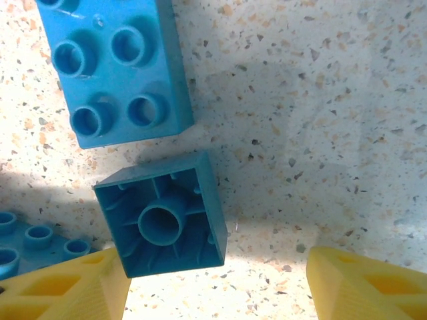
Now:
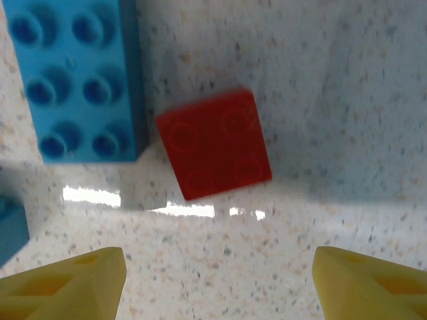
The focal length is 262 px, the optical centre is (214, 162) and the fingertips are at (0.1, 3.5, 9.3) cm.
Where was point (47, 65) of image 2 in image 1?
[75, 29]
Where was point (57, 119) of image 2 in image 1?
[90, 92]
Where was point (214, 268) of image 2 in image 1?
[285, 271]
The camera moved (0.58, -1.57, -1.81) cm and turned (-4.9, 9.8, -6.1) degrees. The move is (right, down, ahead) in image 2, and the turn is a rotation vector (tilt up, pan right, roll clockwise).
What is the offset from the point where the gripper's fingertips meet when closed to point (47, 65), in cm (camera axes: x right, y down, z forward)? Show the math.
Same point in image 1: (75, 29)
Lens distortion: small
Without the rotation = (75, 29) rotated by (4.9, -9.8, 6.1) degrees = (21, -38)
Disparity in y = -38 - 65 = -103 px
Pixels from centre = -38 - 162 = -200 px
Depth = (focal length × move down - pixels from centre × move ahead) / disparity = (262 × (-1.57) - (-200) × (-1.81)) / (-103) = (-411.34 - 362) / (-103) = -773.34 / (-103) = 7.5 cm
Right of the camera = (x - centre x) × depth / focal length = (47 - 214) × 7.5 / 262 = -4.8 cm
Down from the camera = (y - centre y) × depth / focal length = (65 - 162) × 7.5 / 262 = -2.8 cm
From the fingertips = (right, down, depth) - fingertips = (-4.8, -2.8, 7.5) - (0.1, 3.5, 9.3) = (-4.9, -6.3, -1.8) cm
Would the fingertips close on that exact spot? no
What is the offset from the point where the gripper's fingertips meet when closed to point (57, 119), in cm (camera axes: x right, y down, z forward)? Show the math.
Same point in image 1: (90, 92)
Lens distortion: small
Without the rotation = (90, 92) rotated by (4.9, -9.8, 6.1) degrees = (36, 41)
Disparity in y = 41 - 119 = -78 px
Pixels from centre = 41 - 162 = -121 px
Depth = (focal length × move down - pixels from centre × move ahead) / disparity = (262 × (-1.57) - (-121) × (-1.81)) / (-78) = (-411.34 - 219.01) / (-78) = -630.35 / (-78) = 8.1 cm
Right of the camera = (x - centre x) × depth / focal length = (57 - 214) × 8.1 / 262 = -4.9 cm
Down from the camera = (y - centre y) × depth / focal length = (119 - 162) × 8.1 / 262 = -1.3 cm
From the fingertips = (right, down, depth) - fingertips = (-4.9, -1.3, 8.1) - (0.1, 3.5, 9.3) = (-5.0, -4.8, -1.2) cm
Would the fingertips close on that exact spot? no
